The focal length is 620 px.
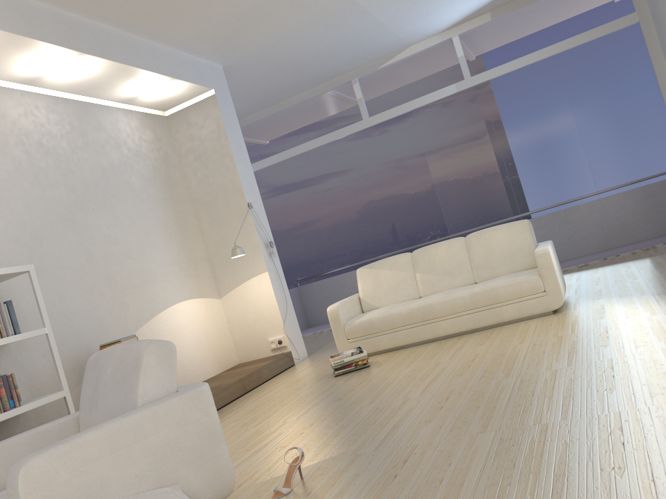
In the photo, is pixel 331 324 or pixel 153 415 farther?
pixel 331 324

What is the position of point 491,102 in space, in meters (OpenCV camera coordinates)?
(2.14, -1.99, 8.34)

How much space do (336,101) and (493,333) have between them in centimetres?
590

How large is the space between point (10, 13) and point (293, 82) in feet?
14.9

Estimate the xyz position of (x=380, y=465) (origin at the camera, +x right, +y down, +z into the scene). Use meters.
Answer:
(0.21, 0.97, 2.77)

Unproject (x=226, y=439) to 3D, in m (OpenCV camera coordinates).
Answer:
(-0.73, 1.30, 4.21)

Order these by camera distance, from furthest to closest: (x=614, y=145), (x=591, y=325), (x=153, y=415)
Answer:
(x=614, y=145) > (x=591, y=325) > (x=153, y=415)

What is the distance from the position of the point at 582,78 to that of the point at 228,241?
4922 millimetres

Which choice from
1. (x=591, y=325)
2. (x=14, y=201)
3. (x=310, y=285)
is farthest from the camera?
(x=310, y=285)

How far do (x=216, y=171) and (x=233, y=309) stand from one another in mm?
1599

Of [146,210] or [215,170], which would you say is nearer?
[146,210]

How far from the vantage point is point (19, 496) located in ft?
7.04

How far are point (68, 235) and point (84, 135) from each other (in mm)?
1109

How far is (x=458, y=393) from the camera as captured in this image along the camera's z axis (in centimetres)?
362

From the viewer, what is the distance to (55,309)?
16.6 feet

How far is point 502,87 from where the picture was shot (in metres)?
8.27

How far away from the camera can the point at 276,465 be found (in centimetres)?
326

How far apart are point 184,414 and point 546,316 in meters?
3.58

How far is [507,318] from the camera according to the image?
539 cm

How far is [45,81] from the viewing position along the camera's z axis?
5.49m

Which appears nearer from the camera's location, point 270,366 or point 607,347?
point 607,347

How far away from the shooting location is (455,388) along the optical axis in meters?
3.76

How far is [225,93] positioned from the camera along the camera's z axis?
7182mm
